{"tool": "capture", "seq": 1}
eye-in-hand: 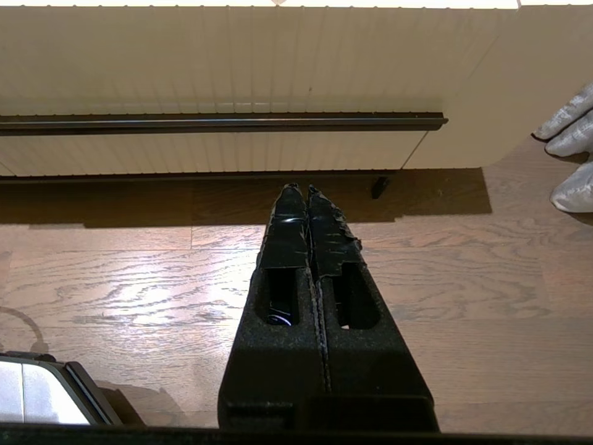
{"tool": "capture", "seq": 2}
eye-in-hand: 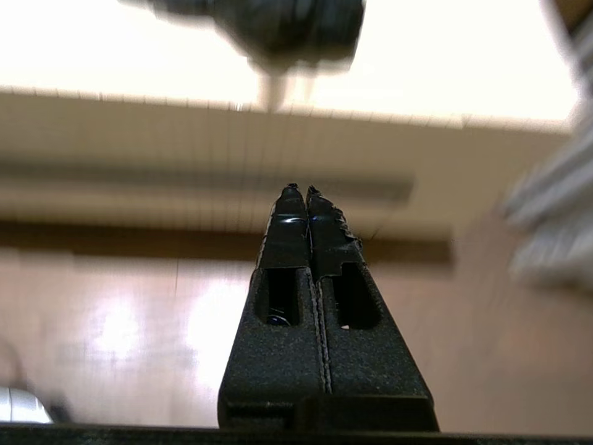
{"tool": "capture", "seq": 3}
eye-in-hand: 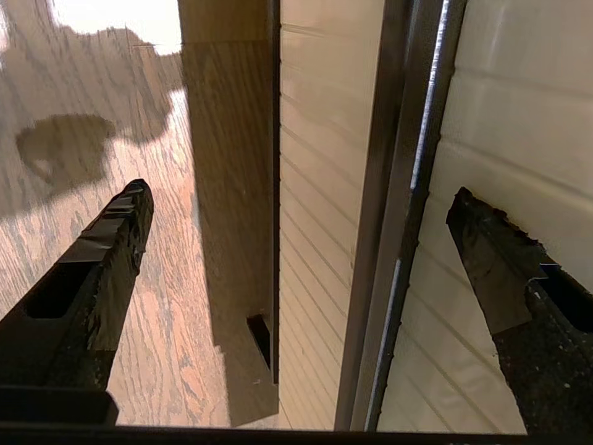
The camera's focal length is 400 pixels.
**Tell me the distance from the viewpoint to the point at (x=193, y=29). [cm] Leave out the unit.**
33.8

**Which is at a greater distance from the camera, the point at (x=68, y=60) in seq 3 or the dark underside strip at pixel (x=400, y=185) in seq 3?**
point at (x=68, y=60) in seq 3

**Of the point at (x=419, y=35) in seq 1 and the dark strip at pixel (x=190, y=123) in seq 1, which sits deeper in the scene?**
dark strip at pixel (x=190, y=123) in seq 1

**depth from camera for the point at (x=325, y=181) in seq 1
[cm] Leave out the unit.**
76.1

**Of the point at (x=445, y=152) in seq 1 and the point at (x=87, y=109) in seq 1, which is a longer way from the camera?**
point at (x=445, y=152) in seq 1

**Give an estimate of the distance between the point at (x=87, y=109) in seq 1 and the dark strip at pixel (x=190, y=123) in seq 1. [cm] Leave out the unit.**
11.6

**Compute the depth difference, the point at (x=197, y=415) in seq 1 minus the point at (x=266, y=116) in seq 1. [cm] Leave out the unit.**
12.5

